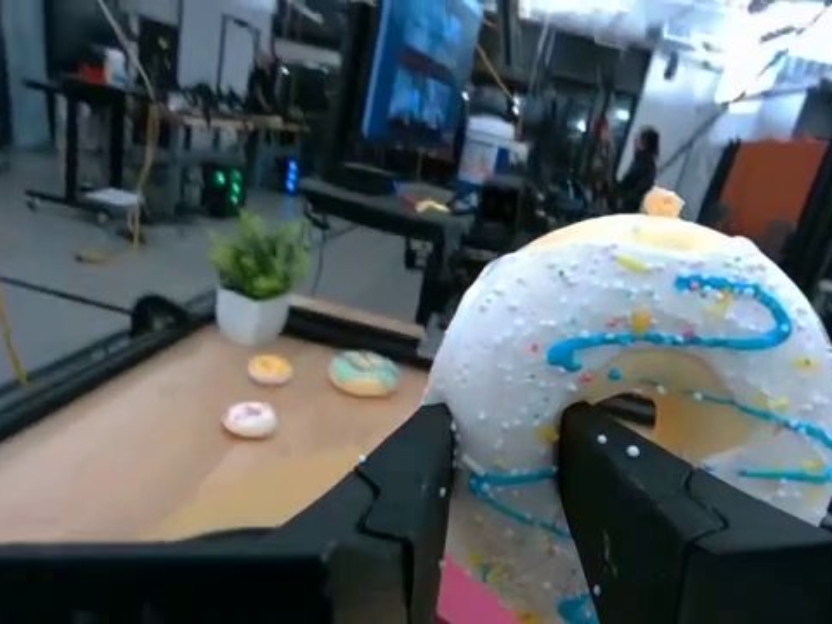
Against the white-iced donut near (252, 416), in depth from the camera, the white donut near (640, 304) is closer.
Pushing the teal-frosted donut near (363, 371) to the white donut near (640, 304) moves it, in depth from the camera, closer
The white-iced donut near (252, 416) is placed, relative to the white donut near (640, 304), to the left in this shot.
Toward the white-iced donut near (252, 416), the white donut near (640, 304) must move in the image in this vertical direction: down.
The white donut near (640, 304) is placed, relative to the teal-frosted donut near (363, 371), to the right in this shot.
